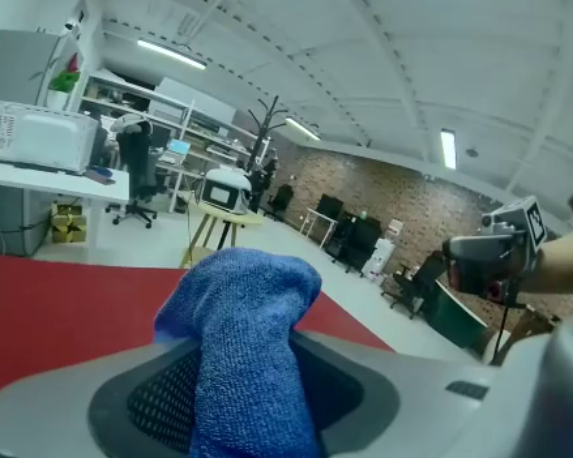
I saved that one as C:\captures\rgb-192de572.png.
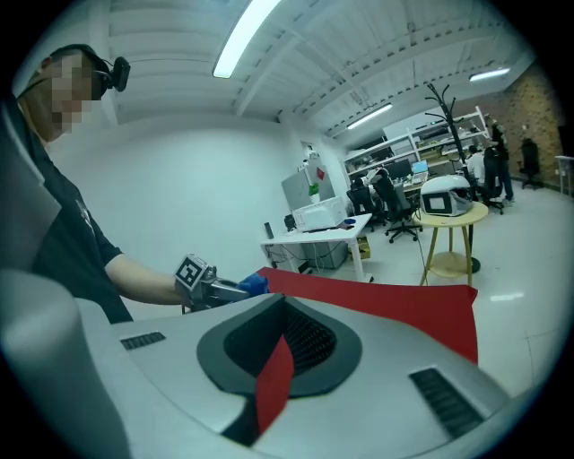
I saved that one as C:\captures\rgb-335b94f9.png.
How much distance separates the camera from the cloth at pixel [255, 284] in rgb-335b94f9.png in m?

That's 0.31 metres.

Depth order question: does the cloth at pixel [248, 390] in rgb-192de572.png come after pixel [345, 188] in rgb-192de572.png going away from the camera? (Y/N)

N

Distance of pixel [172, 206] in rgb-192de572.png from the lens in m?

The depth is 2.76 metres.

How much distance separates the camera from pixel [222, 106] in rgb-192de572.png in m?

I'd say 4.38 metres.

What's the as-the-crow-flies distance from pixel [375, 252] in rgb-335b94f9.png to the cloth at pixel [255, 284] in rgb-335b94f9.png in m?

~2.18 metres

